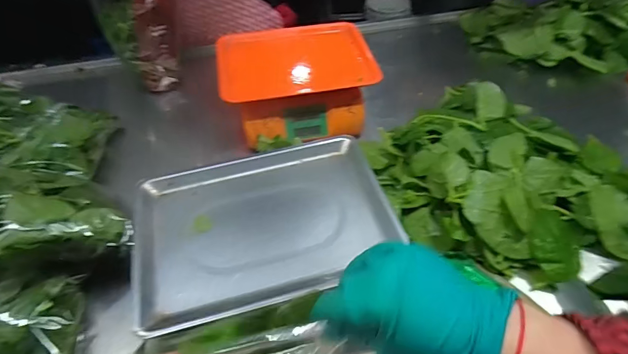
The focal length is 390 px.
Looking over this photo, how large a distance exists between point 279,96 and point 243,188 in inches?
8.58

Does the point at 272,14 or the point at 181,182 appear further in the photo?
the point at 272,14

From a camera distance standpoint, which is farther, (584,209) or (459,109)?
(459,109)

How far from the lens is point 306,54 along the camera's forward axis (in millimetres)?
759

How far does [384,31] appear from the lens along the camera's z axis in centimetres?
101.8

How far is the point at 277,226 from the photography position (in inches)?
21.24

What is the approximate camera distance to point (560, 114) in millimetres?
901

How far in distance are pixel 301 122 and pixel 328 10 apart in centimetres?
164.9

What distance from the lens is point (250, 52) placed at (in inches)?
29.62

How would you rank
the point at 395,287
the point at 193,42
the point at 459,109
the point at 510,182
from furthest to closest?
the point at 193,42
the point at 459,109
the point at 510,182
the point at 395,287

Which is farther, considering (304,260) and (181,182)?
(181,182)

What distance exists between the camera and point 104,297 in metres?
0.61

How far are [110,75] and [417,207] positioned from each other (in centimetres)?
103.8

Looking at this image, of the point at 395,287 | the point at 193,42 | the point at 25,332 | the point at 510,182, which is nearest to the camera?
the point at 395,287

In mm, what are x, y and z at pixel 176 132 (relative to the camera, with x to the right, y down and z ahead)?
(-318, -103, 904)

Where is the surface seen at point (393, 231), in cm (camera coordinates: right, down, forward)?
(10.3, 7.0, 50.8)

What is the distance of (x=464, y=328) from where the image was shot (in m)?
0.24

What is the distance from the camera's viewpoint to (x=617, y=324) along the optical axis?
0.24 m

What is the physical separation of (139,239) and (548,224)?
0.58 meters

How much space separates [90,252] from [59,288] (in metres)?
0.07

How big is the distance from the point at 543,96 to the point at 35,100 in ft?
3.47

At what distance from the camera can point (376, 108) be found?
855 mm

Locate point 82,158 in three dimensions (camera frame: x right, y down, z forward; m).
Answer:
(-0.404, -0.032, 0.680)
